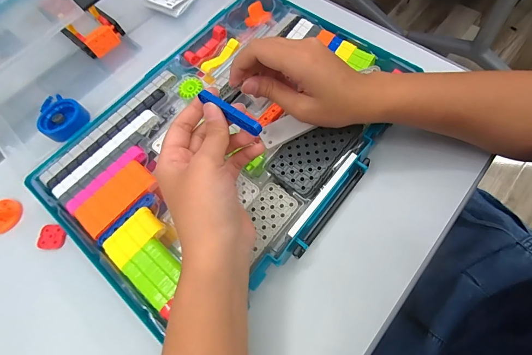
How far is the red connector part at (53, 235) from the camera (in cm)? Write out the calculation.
Edge pixels: (38, 237), (66, 237)
True span ≈ 2.9 cm
Span in the image = 66 - 38 = 28 px
Focal length ≈ 310 px
Distance = focal length × true span / span in the image = 310 × 2.9 / 28 = 32.1 cm
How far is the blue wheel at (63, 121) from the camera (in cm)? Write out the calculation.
Edge pixels: (76, 100), (42, 134)
True span ≈ 5.5 cm
Span in the image = √((76 - 42)² + (134 - 100)²) = 48 px
Distance = focal length × true span / span in the image = 310 × 5.5 / 48 = 35.5 cm
